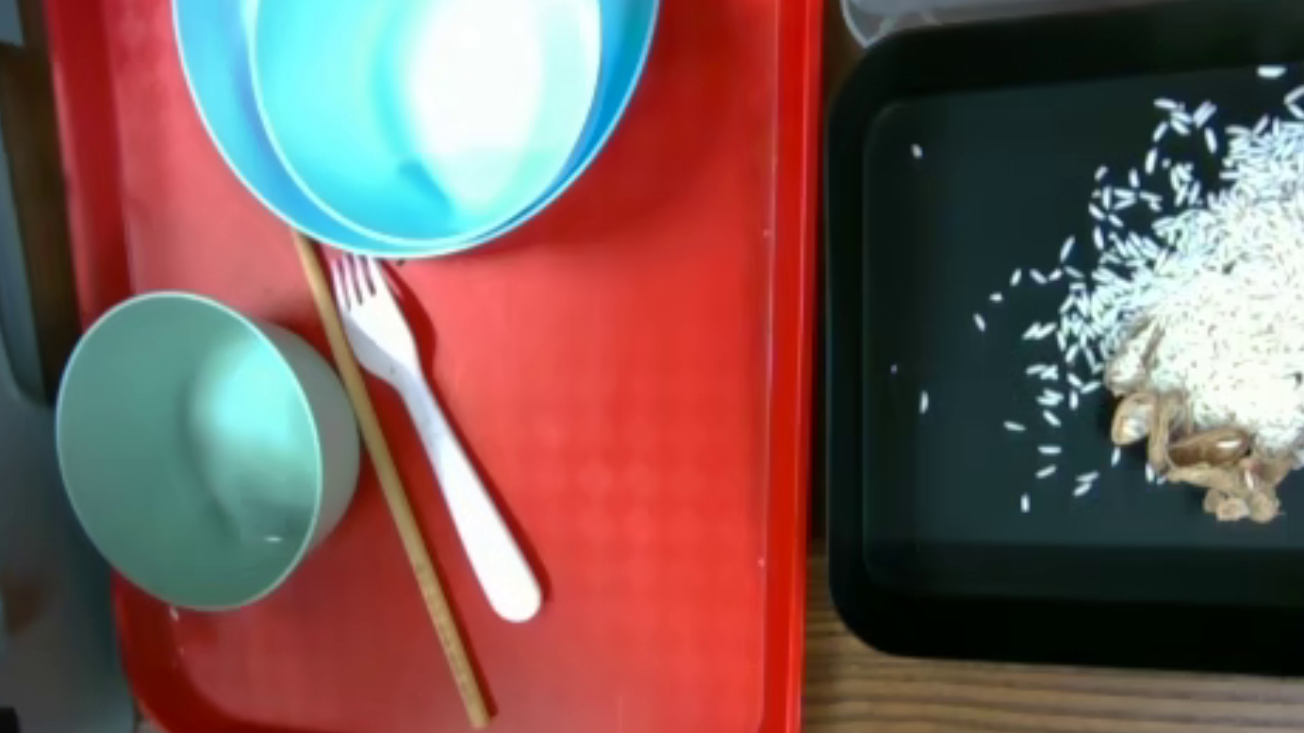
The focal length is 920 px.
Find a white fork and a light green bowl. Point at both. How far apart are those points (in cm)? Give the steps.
White fork: at (380, 335), depth ≈ 35.0 cm
Light green bowl: at (205, 411), depth ≈ 38.2 cm
Gap in the image plane ≈ 8.7 cm
Depth gap = 38.2 − 35.0 = 3.2 cm
Total distance = √(gap in the image plane² + depth gap²) = √(8.7² + 3.2²) = 9.3 cm
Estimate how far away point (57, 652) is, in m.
0.40
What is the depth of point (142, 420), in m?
0.37
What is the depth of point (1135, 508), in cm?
29.8
